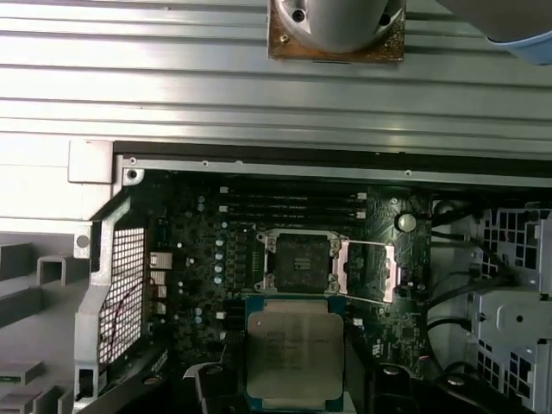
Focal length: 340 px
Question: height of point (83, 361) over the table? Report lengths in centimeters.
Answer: Its height is 17cm.

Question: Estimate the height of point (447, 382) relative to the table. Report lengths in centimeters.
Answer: Its height is 29cm.

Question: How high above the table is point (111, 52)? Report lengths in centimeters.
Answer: Its height is 0cm.

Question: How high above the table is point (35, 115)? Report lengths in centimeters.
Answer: It's 0cm up.

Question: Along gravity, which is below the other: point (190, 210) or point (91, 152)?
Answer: It's point (190, 210).

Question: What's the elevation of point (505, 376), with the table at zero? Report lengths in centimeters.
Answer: Its height is 5cm.

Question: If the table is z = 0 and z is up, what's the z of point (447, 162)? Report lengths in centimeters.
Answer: It's 17cm up.

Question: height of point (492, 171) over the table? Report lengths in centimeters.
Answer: Its height is 17cm.

